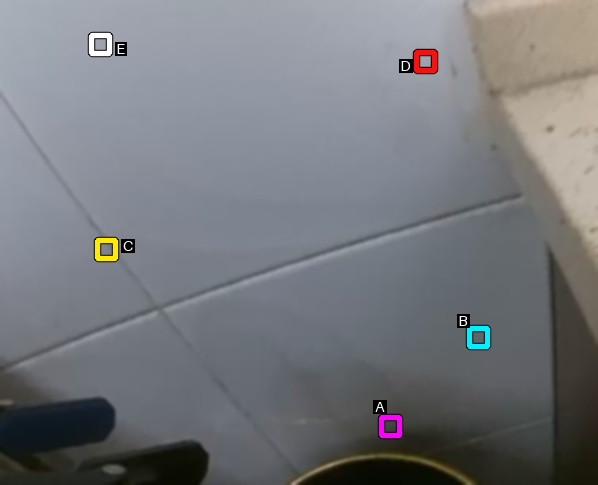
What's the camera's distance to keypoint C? About 30.8 centimeters.
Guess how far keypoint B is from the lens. About 36.9 centimeters.
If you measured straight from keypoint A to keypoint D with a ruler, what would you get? About 29.0 centimeters.
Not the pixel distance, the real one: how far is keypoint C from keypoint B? About 23.4 centimeters.
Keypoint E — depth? About 23.5 centimeters.
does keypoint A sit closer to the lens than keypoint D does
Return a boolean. False
